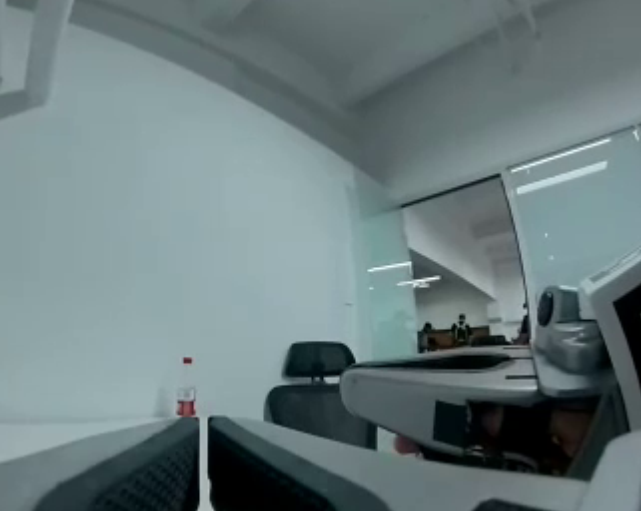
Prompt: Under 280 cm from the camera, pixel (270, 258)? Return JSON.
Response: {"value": true}

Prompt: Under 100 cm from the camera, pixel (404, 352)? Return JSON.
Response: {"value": false}

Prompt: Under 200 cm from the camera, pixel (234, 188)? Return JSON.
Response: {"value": true}

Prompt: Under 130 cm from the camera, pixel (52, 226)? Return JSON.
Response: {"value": true}

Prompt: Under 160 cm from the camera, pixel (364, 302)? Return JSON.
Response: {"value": false}

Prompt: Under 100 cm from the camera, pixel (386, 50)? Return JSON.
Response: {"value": false}

